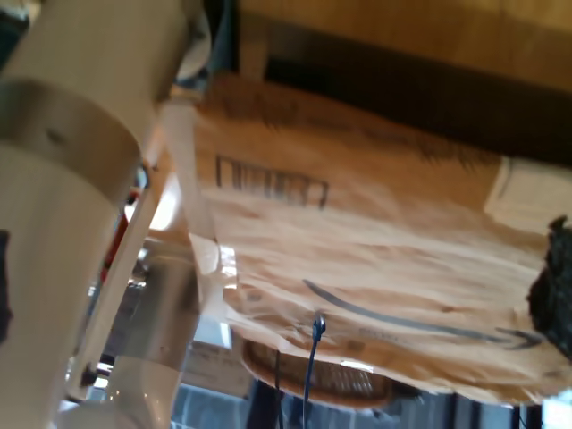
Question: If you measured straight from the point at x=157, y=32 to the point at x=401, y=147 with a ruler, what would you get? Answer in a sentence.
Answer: A string stretched from the point at x=157, y=32 to the point at x=401, y=147 would measure 16.7 cm.

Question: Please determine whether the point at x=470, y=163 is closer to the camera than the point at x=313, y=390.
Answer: Yep

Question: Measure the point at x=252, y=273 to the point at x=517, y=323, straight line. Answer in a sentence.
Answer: The point at x=252, y=273 and the point at x=517, y=323 sit about 29.6 cm from each other.

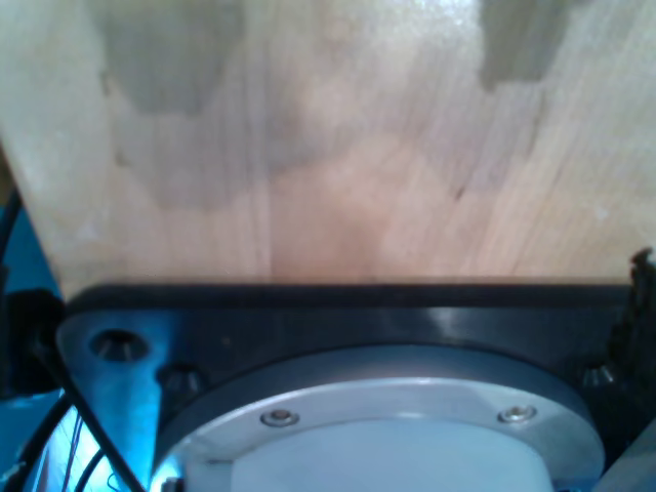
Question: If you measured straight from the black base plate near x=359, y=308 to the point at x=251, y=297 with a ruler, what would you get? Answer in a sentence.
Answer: A string stretched from the black base plate near x=359, y=308 to the point at x=251, y=297 would measure 2.3 cm.

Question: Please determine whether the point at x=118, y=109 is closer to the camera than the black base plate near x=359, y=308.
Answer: Yep

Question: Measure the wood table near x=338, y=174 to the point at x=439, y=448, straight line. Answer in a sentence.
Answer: The wood table near x=338, y=174 and the point at x=439, y=448 sit about 6.5 cm from each other.

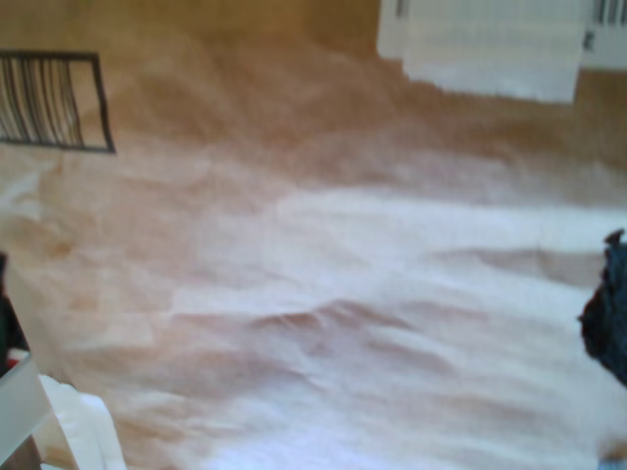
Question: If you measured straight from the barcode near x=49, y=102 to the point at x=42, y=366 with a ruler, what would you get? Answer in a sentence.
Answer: A string stretched from the barcode near x=49, y=102 to the point at x=42, y=366 would measure 21.2 cm.

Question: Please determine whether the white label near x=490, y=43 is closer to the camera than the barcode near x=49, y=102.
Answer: Yep

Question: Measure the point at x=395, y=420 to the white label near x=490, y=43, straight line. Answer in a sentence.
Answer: The point at x=395, y=420 and the white label near x=490, y=43 sit about 19.1 cm from each other.

